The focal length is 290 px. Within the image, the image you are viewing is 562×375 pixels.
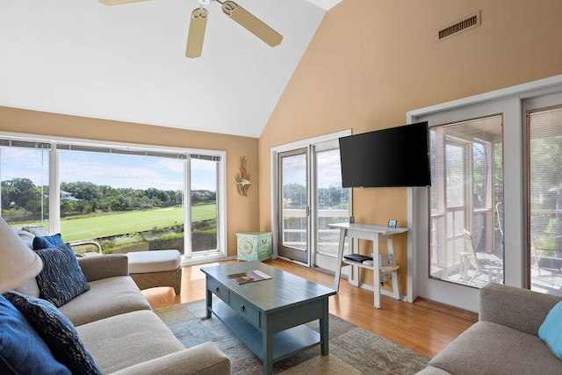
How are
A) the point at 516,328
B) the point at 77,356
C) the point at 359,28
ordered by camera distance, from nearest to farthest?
the point at 77,356
the point at 516,328
the point at 359,28

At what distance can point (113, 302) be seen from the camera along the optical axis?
201 centimetres

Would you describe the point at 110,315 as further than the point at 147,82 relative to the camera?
No

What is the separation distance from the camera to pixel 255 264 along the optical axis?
3037 millimetres

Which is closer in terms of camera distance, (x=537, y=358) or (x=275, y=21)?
(x=537, y=358)

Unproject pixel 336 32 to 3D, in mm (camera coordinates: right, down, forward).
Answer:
(771, -2149, 3941)

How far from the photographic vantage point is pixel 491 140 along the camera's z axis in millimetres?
2664

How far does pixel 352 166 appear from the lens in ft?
11.6

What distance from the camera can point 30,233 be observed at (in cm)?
264

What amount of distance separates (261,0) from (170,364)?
12.5 feet

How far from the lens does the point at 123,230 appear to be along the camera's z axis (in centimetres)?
447

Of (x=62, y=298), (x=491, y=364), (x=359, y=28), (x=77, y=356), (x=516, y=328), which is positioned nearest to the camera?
(x=77, y=356)

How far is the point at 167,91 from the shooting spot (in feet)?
13.5

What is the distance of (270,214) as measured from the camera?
544 centimetres

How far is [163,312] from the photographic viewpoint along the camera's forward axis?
2.96m

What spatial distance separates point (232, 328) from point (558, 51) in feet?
11.0

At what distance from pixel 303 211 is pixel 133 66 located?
3.23 meters

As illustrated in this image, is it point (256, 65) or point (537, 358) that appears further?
point (256, 65)

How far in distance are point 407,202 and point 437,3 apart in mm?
2059

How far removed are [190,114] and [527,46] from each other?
4191 millimetres

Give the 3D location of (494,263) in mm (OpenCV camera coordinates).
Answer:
(1991, 703, 2654)

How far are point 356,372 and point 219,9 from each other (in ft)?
12.6

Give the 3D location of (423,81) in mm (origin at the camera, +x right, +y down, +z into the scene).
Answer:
(1516, -1129, 3029)
